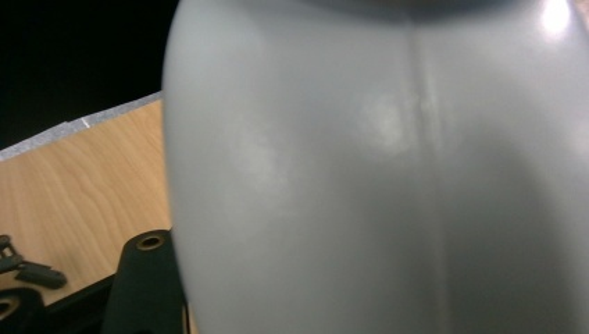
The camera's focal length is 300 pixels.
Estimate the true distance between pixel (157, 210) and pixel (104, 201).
72 mm
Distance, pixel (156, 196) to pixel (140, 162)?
72 mm
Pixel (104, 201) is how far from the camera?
381 mm
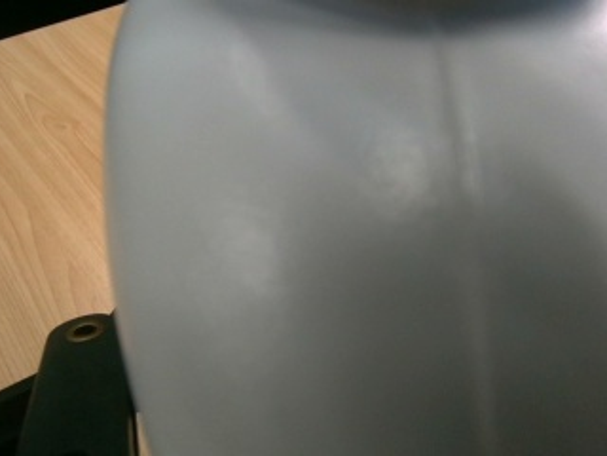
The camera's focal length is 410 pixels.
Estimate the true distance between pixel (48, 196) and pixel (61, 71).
168 mm
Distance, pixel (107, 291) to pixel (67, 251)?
45 mm
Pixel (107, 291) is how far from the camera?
257 mm
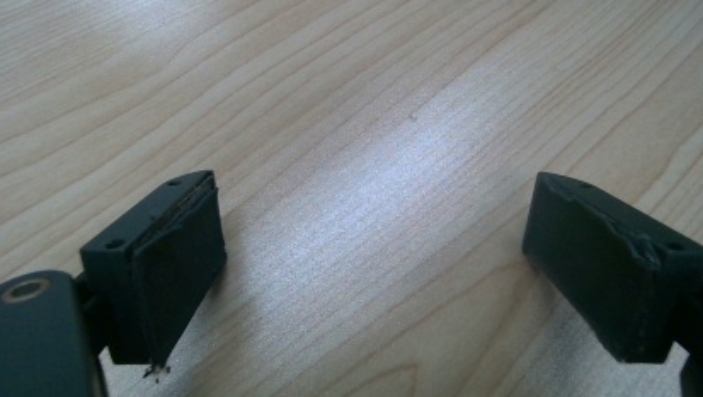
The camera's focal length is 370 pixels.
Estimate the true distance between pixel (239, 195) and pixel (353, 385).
60 mm
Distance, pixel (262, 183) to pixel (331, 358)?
52 mm
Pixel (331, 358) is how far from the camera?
90 mm
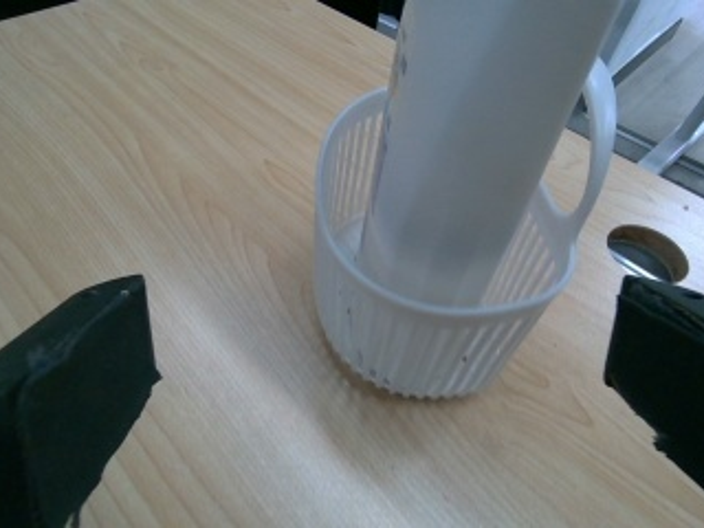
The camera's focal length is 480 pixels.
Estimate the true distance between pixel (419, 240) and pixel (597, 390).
147 mm
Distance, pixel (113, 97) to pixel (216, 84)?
82 mm
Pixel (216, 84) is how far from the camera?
396 mm
